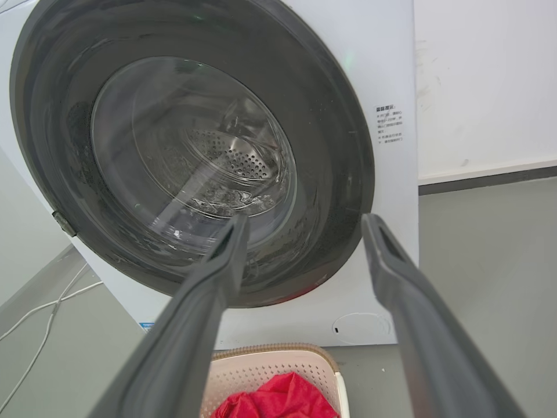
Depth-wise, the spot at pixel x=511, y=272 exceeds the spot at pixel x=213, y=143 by 20cm.
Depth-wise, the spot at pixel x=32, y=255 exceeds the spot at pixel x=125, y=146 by 82cm.
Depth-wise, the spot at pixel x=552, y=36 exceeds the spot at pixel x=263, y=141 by 25cm.
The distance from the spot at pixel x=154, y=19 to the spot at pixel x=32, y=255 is 140cm.
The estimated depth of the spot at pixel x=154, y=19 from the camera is 30cm.
